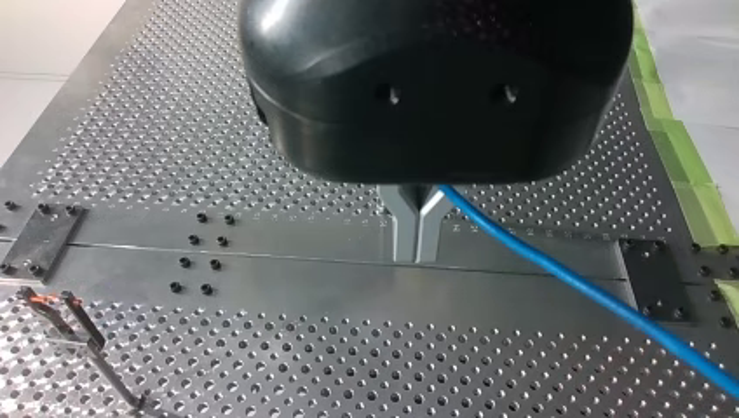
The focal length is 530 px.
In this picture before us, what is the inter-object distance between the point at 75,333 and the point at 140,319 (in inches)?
5.97

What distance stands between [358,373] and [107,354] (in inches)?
8.87

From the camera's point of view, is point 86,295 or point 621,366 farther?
point 86,295

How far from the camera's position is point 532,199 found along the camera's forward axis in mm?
605

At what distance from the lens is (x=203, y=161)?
0.638 metres

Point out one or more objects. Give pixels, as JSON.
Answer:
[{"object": "cable", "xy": [565, 279]}]

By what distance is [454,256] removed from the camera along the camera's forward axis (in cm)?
55.1

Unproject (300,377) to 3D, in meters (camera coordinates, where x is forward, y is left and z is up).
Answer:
(0.462, 0.065, -0.132)

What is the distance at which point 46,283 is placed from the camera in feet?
1.709

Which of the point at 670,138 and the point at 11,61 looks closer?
the point at 670,138

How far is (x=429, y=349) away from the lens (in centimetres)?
48.5

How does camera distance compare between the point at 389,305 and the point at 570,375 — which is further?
the point at 389,305

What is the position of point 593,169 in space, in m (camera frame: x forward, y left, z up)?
(0.638, -0.262, 0.067)

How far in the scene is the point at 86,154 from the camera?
2.102ft

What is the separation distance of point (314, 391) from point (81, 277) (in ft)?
0.870

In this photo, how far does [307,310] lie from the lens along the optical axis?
50.6cm

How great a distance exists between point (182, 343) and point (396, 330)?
19.5 cm

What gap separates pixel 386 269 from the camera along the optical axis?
0.539 meters
